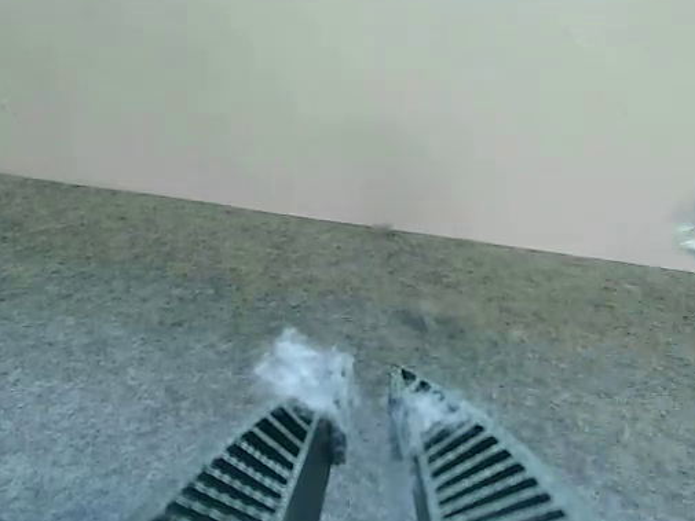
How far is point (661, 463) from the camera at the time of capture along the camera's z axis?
0.294 m

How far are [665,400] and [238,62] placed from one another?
1.087 ft

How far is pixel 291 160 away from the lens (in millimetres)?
450

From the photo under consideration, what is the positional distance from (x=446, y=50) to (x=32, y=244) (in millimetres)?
287

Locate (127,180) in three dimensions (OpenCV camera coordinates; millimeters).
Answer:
(-164, -59, 472)

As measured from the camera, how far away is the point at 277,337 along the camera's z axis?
1.131 feet

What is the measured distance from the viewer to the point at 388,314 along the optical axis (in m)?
0.378

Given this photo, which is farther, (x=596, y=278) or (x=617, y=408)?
(x=596, y=278)

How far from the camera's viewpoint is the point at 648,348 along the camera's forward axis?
0.377 metres

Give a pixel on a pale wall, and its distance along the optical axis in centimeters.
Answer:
(364,83), 41.6 centimeters

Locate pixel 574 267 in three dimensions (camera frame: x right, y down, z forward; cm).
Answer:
(16.9, 0.5, 45.9)

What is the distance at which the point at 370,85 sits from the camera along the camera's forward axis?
417 mm

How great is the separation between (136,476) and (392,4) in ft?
0.996

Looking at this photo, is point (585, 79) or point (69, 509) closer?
point (69, 509)

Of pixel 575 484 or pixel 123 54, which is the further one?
pixel 123 54

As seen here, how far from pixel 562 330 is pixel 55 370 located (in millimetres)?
286

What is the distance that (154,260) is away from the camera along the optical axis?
1.297 feet

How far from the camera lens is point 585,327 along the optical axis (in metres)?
0.390
